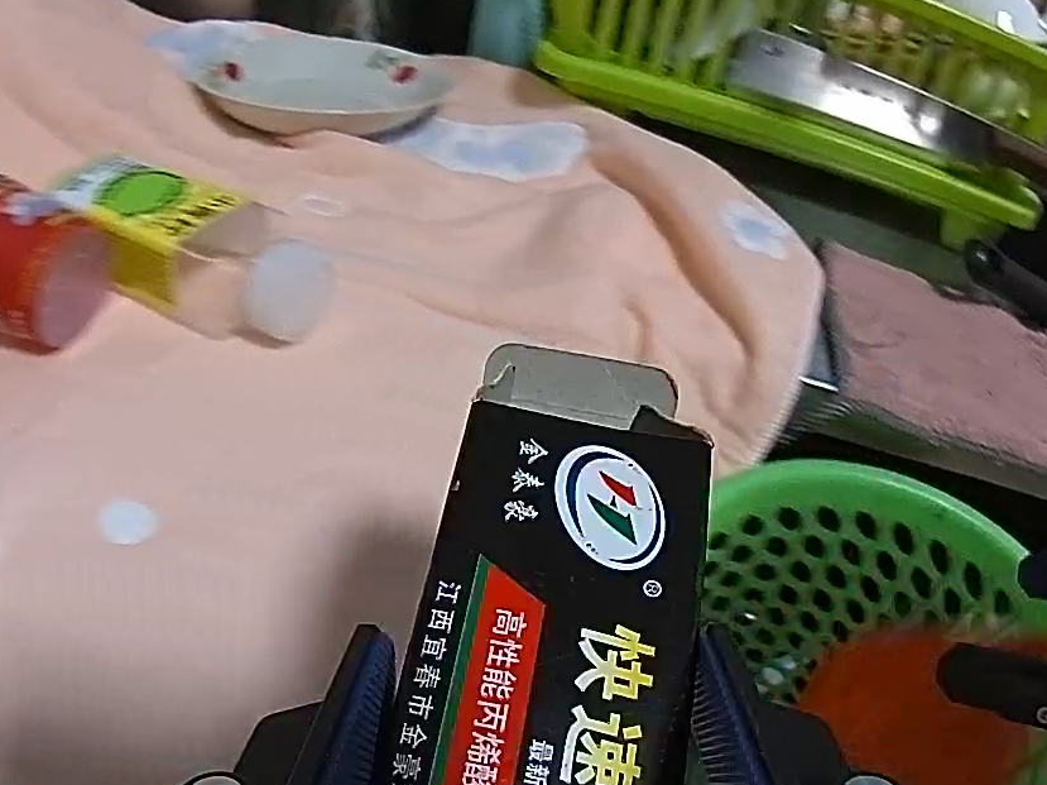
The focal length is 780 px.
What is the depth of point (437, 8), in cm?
61.6
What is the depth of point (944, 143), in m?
0.460
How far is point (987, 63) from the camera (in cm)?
41.9
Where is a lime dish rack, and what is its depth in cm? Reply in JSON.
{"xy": [791, 12], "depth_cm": 43.8}
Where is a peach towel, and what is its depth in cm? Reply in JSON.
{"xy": [412, 340], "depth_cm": 32.7}
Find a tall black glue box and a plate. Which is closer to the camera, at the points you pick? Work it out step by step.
Tall black glue box: at (551, 644), depth ~ 11.5 cm
Plate: at (323, 87), depth ~ 51.6 cm
Comparison: 11.5 < 51.6
Closer to the camera: tall black glue box
